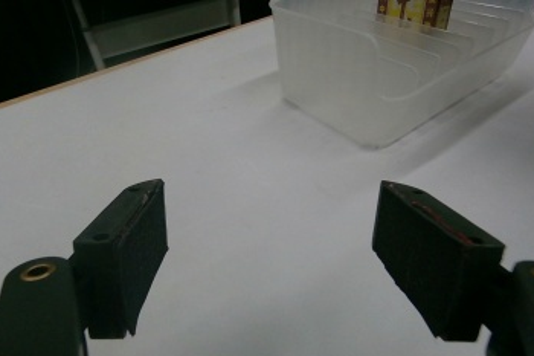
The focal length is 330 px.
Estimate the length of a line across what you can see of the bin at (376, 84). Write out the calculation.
Real size ~ 22.0 cm
Opposite edges: (279, 73), (501, 73)
Size in the image = 501 - 279 = 222 px
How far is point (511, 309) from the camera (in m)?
0.061
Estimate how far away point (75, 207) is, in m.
0.257
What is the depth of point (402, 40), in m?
0.333
